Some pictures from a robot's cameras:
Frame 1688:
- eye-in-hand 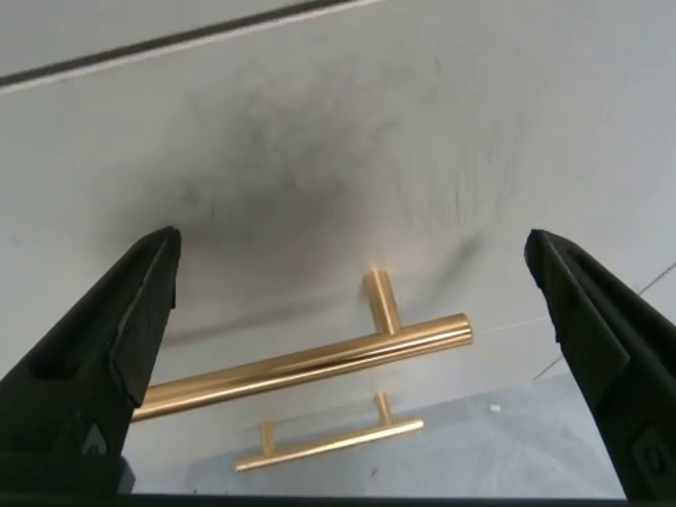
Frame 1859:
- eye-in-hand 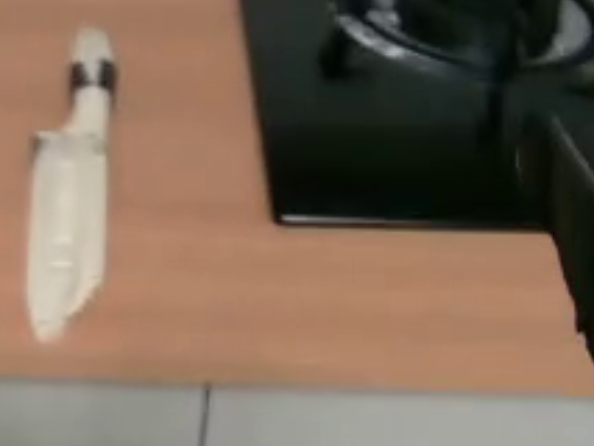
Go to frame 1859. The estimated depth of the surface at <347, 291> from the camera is 47 cm.
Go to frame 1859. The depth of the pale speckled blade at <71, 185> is 48 cm.
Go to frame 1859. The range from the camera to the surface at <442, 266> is 49 cm.
